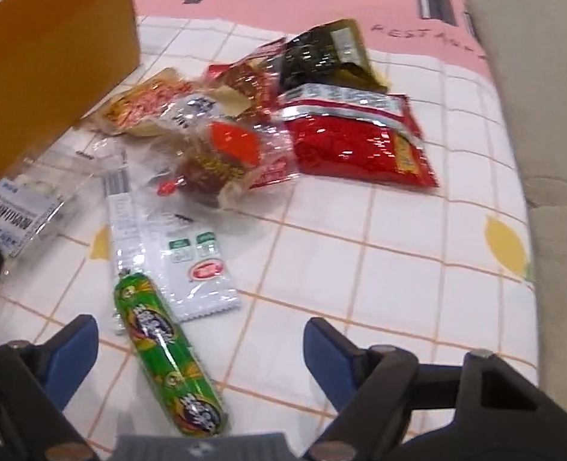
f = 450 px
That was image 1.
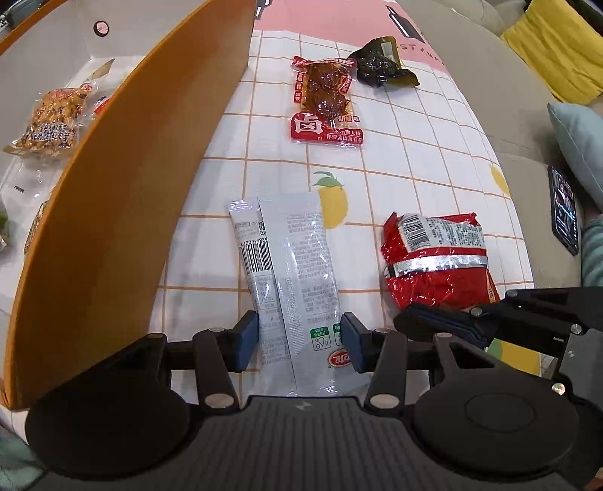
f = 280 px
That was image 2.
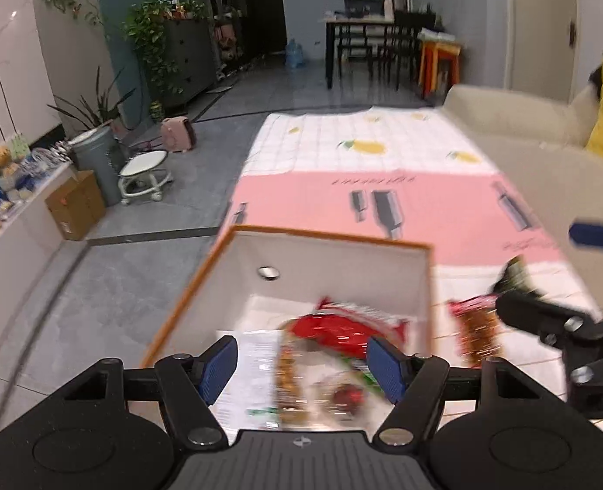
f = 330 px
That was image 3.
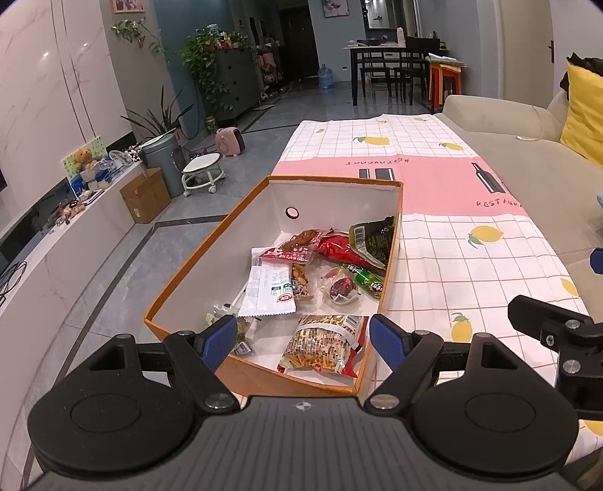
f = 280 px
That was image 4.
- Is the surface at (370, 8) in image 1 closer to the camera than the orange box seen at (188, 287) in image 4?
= No
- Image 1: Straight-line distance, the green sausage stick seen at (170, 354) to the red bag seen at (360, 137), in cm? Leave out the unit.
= 17.7
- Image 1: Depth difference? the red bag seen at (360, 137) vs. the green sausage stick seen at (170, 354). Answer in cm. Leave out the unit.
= 11.4
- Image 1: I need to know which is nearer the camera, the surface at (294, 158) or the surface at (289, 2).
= surface at (294, 158)
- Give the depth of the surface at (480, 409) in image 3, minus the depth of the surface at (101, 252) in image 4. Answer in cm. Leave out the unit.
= -120.9
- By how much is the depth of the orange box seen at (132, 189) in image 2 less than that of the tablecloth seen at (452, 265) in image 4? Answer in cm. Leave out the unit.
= 28.8
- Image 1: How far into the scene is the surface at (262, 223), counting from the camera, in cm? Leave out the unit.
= 25.8
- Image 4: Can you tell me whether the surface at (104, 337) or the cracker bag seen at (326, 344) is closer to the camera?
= cracker bag seen at (326, 344)
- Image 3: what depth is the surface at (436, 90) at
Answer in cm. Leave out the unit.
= 259.8
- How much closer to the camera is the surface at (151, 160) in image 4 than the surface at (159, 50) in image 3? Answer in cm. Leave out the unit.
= 76.6
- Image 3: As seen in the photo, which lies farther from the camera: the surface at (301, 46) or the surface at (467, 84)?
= surface at (301, 46)
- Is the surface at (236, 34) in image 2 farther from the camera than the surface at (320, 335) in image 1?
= Yes
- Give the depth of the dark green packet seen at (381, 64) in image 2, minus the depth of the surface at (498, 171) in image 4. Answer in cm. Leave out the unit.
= -34.9
